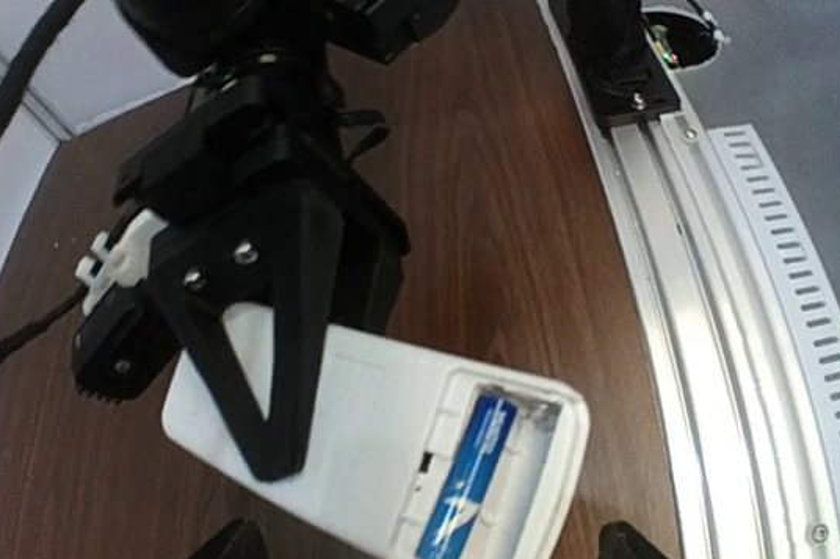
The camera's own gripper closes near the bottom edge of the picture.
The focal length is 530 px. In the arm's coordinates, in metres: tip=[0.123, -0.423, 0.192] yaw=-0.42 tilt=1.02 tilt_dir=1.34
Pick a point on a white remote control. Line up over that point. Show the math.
White remote control: pixel (364, 428)
Spot straight below the gripper: (455, 557)
Gap right in the picture ≈ -0.022 m
Gap up in the picture ≈ 0.033 m
Picture right, in the arm's axes = (cos(yaw), sin(yaw)) = (cos(-0.42), sin(-0.42)) = (0.913, -0.408)
Picture up, in the arm's axes = (-sin(yaw), cos(yaw)) = (0.408, 0.913)
Move = gap right * picture right + gap up * picture up = -0.022 * (0.913, -0.408) + 0.033 * (0.408, 0.913) = (-0.007, 0.039) m
New position = tip + move = (0.123, -0.423) + (-0.007, 0.039) = (0.116, -0.384) m
Length of the move = sqrt((-0.007)^2 + 0.039^2) = 0.040 m
Lined up to begin with (within 0.02 m)? 0.040 >= 0.02, so no
